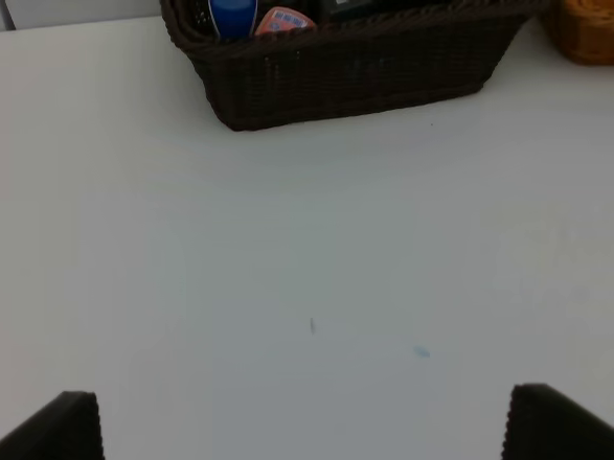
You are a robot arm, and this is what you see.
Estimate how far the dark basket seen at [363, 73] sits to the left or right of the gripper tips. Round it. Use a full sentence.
For the fingers to line up with the dark basket seen at [363, 73], the hand should shift 6 centimetres right.
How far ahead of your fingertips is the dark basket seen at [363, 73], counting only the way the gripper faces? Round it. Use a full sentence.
Along the gripper's pointing direction, the dark basket seen at [363, 73] lies ahead of the fingertips by 38 centimetres.
